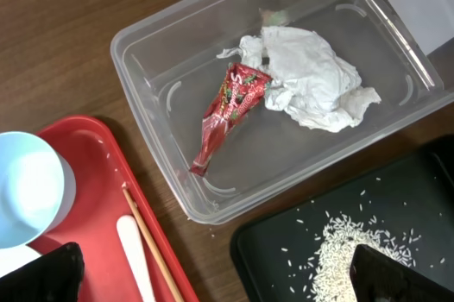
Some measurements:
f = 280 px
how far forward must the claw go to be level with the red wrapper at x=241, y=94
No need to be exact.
24 cm.
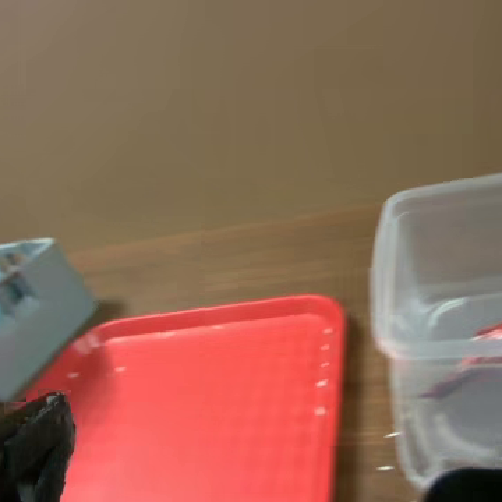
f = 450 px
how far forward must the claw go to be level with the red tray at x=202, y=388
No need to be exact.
23 cm.
